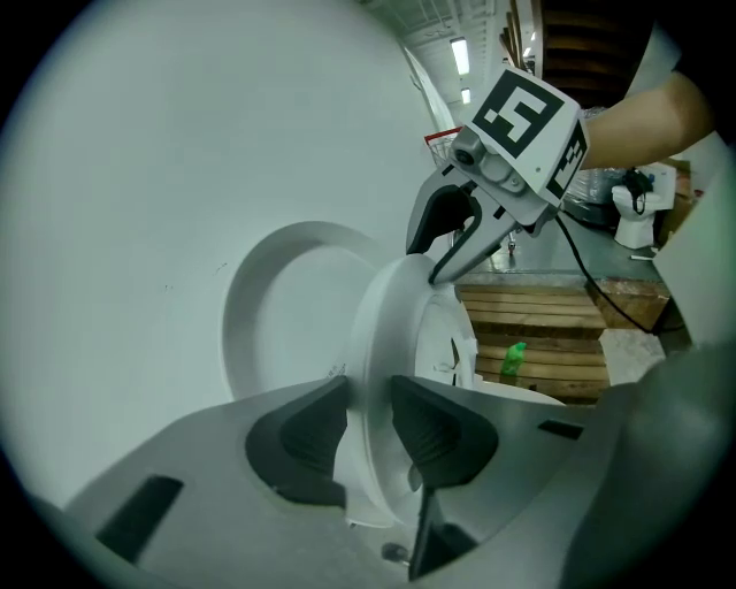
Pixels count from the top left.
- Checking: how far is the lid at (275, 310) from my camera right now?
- 18.1 cm or so.
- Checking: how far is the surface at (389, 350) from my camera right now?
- 10.6 cm or so.
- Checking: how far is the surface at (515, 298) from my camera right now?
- 90.2 cm or so.
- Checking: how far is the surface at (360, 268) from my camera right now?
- 29.9 cm or so.
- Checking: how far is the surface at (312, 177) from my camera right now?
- 25.7 cm or so.
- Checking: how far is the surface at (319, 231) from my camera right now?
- 22.5 cm or so.
